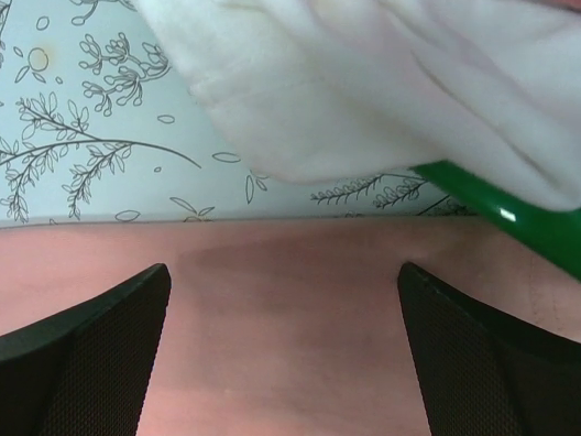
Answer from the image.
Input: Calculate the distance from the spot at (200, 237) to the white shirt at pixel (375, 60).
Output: About 11.6 centimetres.
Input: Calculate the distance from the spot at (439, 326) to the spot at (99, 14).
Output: About 15.7 centimetres.
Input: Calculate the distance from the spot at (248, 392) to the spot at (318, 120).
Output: About 13.1 centimetres.
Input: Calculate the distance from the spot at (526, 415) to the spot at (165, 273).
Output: About 11.2 centimetres.
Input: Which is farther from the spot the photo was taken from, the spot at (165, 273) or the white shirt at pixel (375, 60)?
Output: The spot at (165, 273).
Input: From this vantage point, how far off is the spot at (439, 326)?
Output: About 11.2 centimetres.
